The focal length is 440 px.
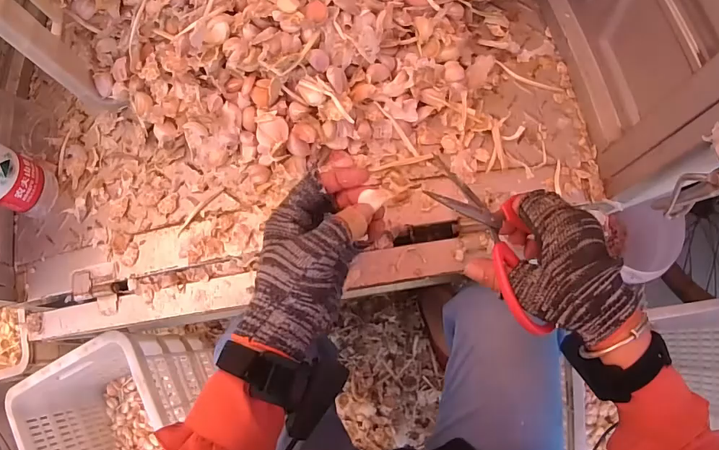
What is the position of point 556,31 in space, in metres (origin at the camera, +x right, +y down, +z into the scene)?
(0.241, -0.249, 0.476)

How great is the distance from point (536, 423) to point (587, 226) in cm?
22.3

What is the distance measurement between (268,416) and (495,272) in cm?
20.0

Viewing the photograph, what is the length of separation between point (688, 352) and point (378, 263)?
2.515 feet

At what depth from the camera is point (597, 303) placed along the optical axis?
290mm

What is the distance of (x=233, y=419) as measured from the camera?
0.276 m

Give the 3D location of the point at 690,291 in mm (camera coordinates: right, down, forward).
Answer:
(788, 125, 831)

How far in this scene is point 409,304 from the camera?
0.843 meters

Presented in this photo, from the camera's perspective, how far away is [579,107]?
1.515ft

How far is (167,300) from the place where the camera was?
448 mm

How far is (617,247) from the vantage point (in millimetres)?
899

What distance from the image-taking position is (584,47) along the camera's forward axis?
1.461 ft

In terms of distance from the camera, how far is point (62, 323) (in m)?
0.451

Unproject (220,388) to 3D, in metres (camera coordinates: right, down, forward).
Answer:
(-0.100, 0.114, 0.291)

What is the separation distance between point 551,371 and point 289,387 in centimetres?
27.5

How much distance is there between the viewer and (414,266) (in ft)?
1.436
